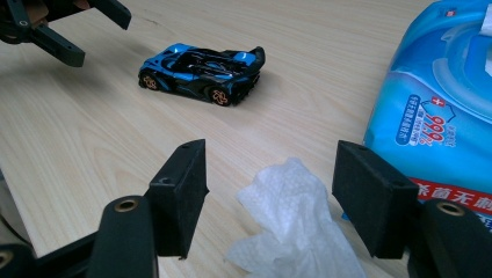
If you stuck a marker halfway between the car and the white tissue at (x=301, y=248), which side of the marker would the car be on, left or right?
Left.

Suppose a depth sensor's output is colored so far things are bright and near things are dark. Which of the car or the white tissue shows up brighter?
The car.

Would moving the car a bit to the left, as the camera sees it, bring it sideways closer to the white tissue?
No.

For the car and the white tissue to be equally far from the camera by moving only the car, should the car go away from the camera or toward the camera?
Toward the camera.

